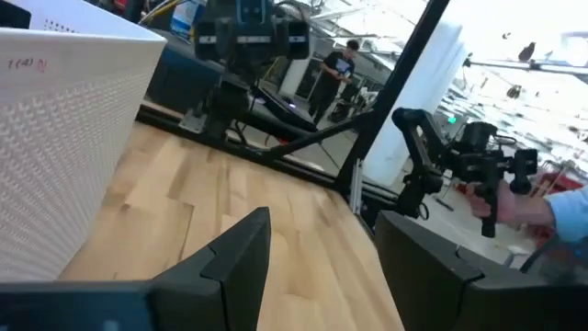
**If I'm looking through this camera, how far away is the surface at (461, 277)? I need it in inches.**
Its depth is about 2.4 in.

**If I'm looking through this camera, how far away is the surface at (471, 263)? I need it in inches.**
Its depth is about 2.6 in.

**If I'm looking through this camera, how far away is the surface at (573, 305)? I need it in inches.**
Its depth is about 1.5 in.

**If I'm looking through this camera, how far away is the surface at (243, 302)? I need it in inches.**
Its depth is about 2.8 in.

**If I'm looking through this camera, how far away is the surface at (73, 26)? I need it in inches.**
Its depth is about 10.7 in.

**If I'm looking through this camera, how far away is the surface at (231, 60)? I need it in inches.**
Its depth is about 20.7 in.

